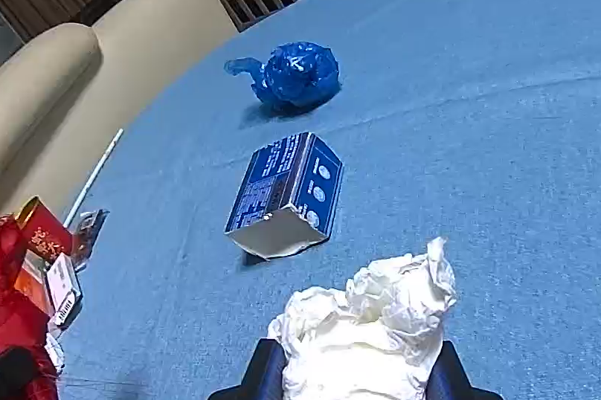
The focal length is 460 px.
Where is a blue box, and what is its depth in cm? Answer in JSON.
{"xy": [286, 201], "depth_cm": 30.4}
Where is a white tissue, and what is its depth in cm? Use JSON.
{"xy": [361, 352], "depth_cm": 10.2}
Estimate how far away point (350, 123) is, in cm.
40.4
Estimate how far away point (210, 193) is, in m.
0.44
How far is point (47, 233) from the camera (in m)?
0.51
